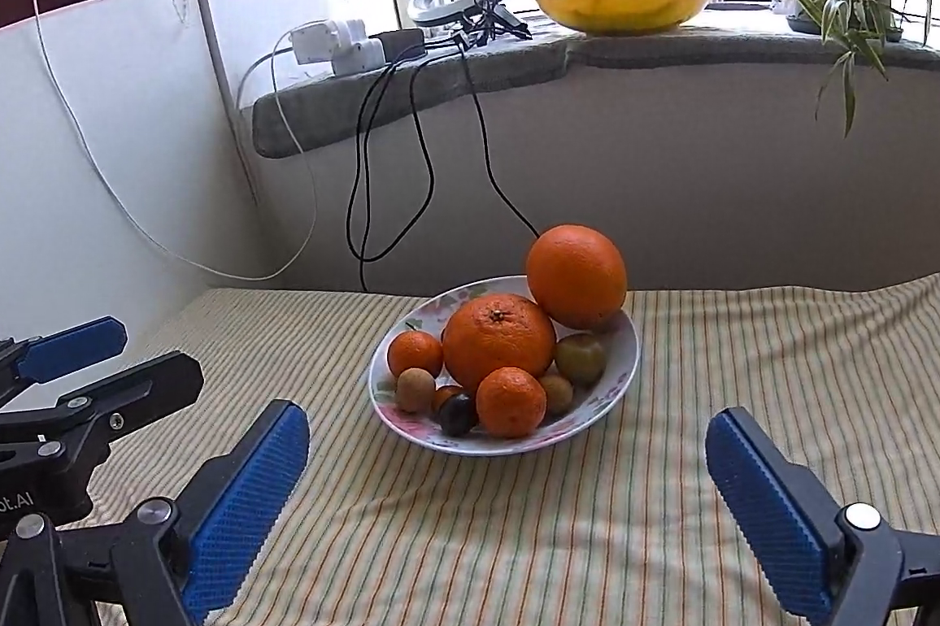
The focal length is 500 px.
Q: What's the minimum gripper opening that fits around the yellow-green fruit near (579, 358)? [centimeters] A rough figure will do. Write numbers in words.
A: three centimetres
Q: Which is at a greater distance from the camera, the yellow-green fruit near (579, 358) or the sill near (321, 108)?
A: the sill
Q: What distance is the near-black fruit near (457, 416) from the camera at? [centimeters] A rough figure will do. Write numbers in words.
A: twenty-seven centimetres
